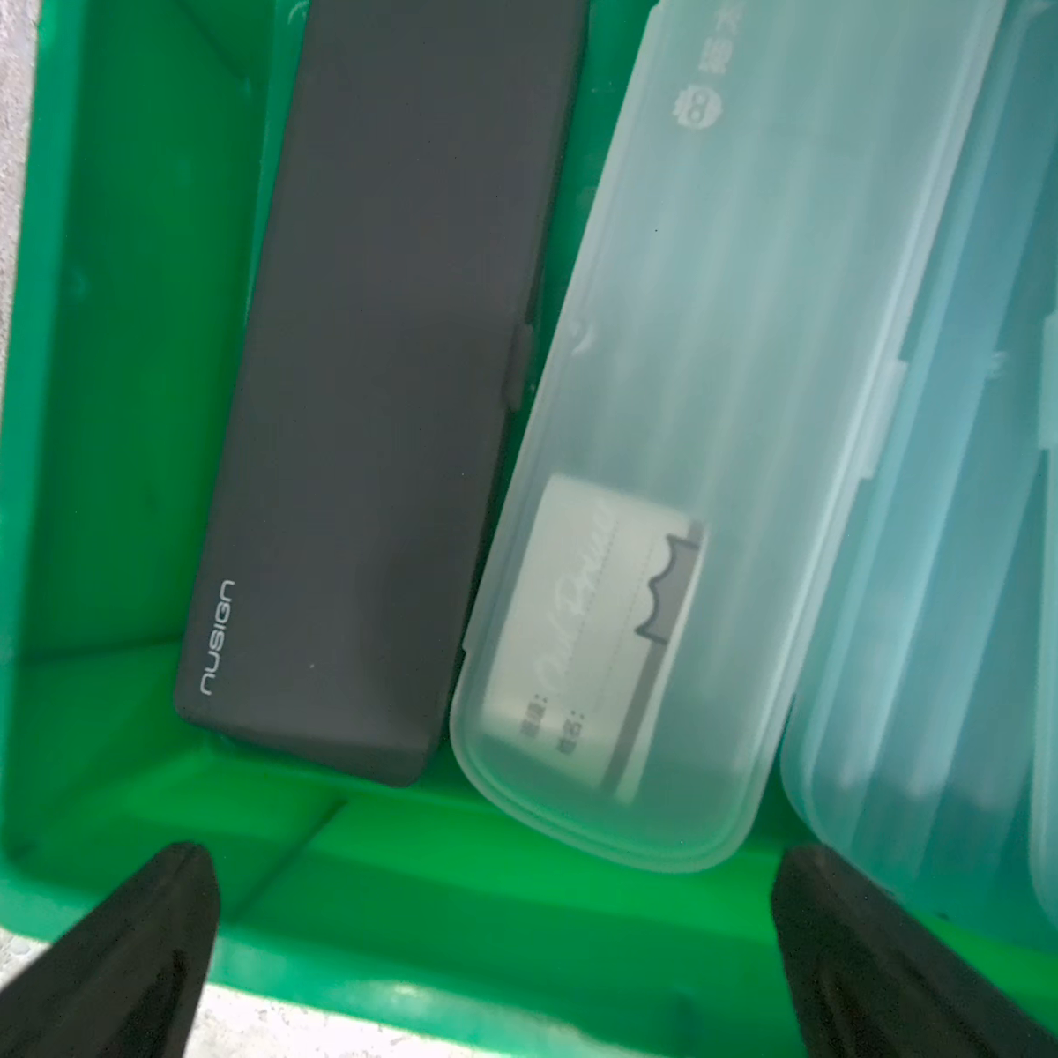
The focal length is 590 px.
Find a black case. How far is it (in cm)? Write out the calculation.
Position in the image: (390, 336)
Opposite edges: (245, 343), (518, 398)
Size in the image = √((518 − 245)² + (398 − 343)²) = 278 px
Real size ≈ 7.0 cm
Distance from the camera = focal length × real size / size in the image = 590 × 7.0 / 278 = 14.9 cm
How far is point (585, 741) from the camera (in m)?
0.139
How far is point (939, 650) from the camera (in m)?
0.128
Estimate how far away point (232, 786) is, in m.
0.156
